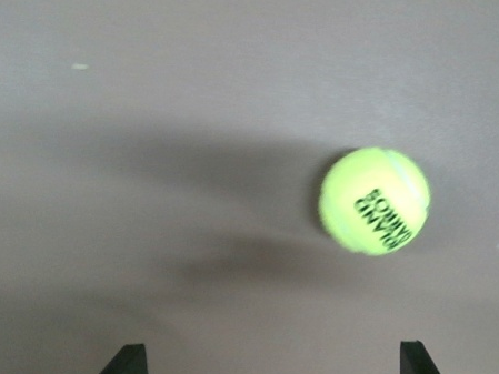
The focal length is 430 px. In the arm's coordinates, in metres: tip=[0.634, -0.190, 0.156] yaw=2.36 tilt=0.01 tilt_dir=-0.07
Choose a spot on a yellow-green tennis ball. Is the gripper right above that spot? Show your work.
Yellow-green tennis ball: at (375, 195)
Spot straight below the gripper: (287, 251)
Gap right in the picture ≈ 0.054 m
Gap up in the picture ≈ 0.048 m
Picture right, in the arm's axes = (cos(yaw), sin(yaw)) = (cos(2.36), sin(2.36)) = (-0.710, 0.704)
Picture up, in the arm's axes = (-sin(yaw), cos(yaw)) = (-0.704, -0.710)
Move = gap right × picture right + gap up × picture up = 0.054 × (-0.710, 0.704) + 0.048 × (-0.704, -0.710) = (-0.072, 0.004) m
Target = tip + move = (0.634, -0.190) + (-0.072, 0.004) = (0.562, -0.186) m
Distance to move = √((-0.072)² + 0.004²) = 0.072 m
Lined up (within 0.02 m)? 0.072 ≥ 0.02, so no
